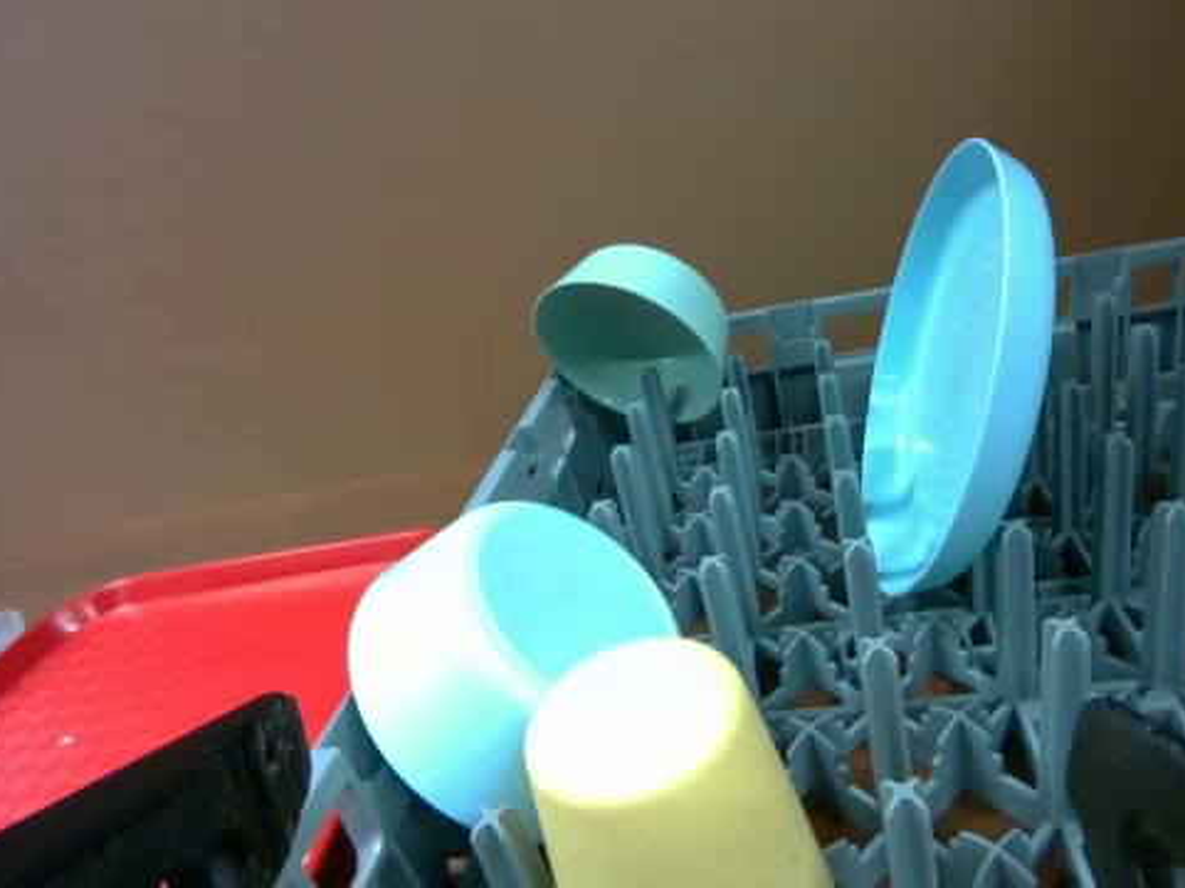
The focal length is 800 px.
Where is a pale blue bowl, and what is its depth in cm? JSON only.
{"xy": [968, 324], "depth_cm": 34.8}
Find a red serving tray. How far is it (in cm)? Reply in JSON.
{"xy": [183, 640], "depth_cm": 49.0}
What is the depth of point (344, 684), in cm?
41.7
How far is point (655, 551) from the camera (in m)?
0.42
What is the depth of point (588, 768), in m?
0.18
